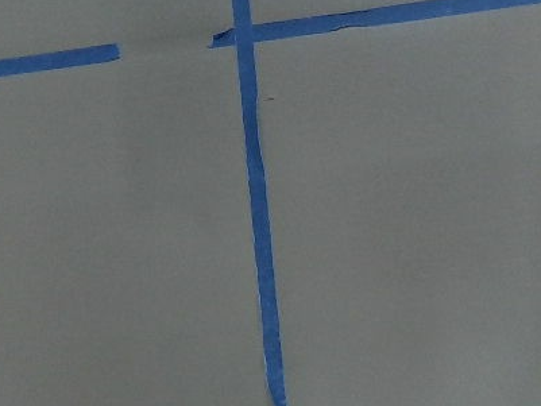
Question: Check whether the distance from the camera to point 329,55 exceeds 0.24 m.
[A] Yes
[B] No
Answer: A

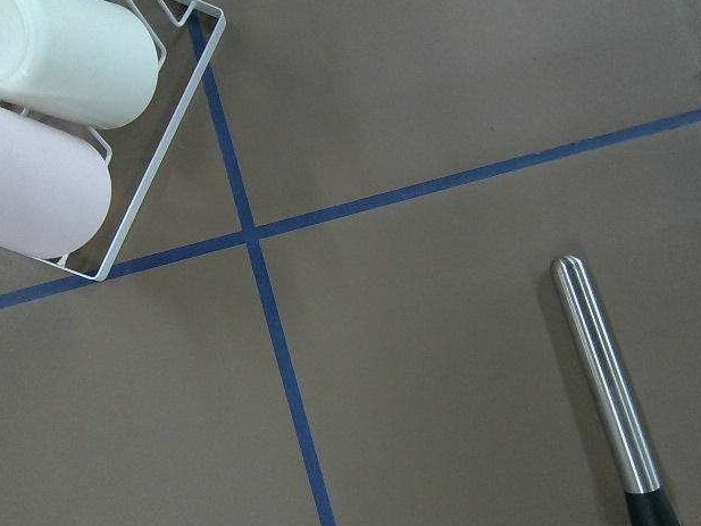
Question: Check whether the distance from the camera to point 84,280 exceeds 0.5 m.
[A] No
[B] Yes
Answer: A

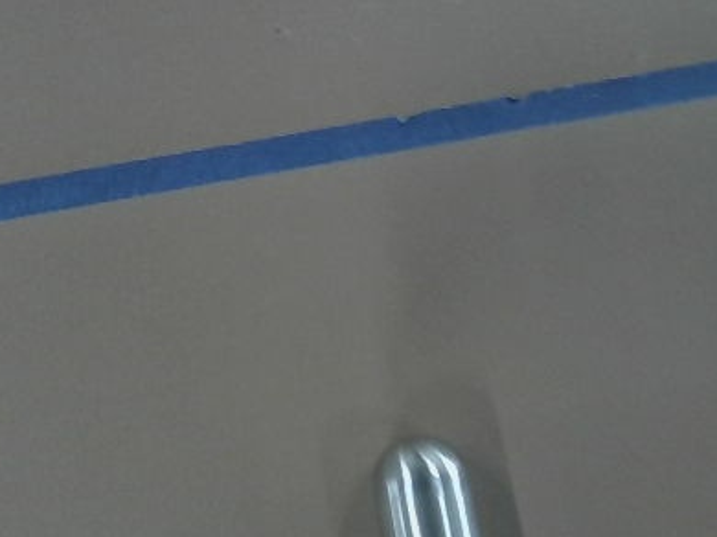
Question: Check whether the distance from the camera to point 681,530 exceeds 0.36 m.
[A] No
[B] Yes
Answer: A

